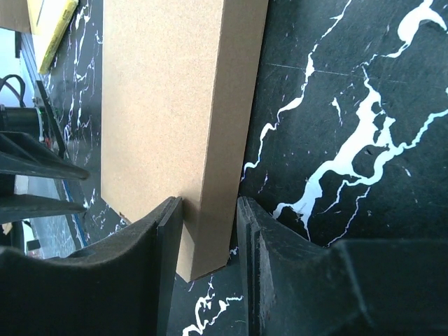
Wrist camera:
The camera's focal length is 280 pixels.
With the yellow block at (50, 15) as the reference, the thin brown corrugated-cardboard paper box at (180, 59) lies to the right in the picture.
toward the thin brown corrugated-cardboard paper box at (180, 59), the camera-relative depth direction for the yellow block at (50, 15): closer
